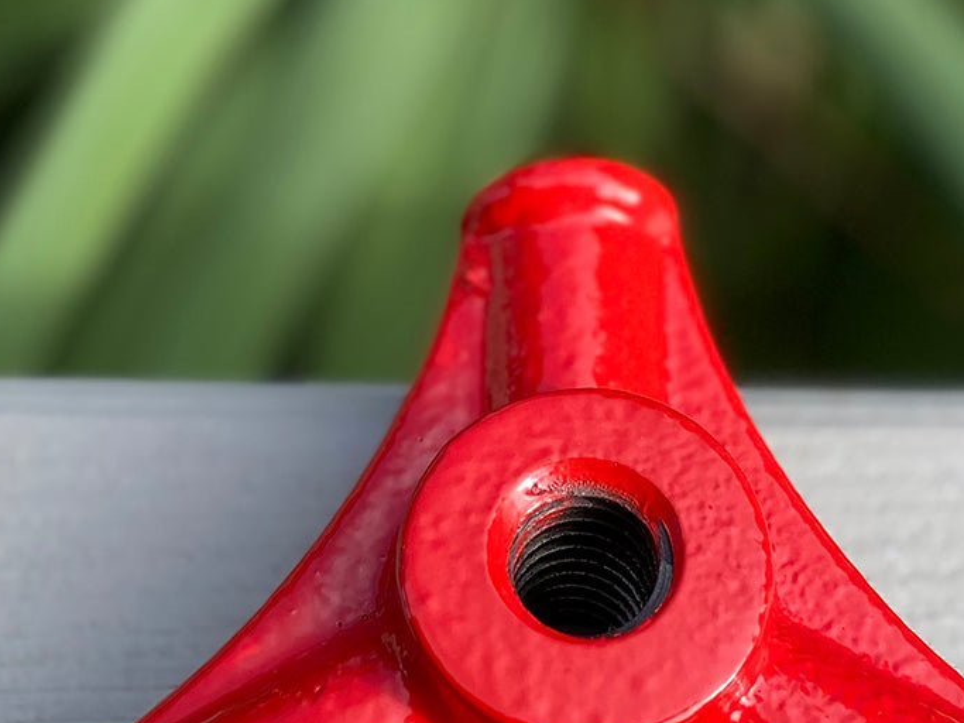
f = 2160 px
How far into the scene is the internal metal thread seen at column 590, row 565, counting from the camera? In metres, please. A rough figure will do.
Around 0.23 metres.
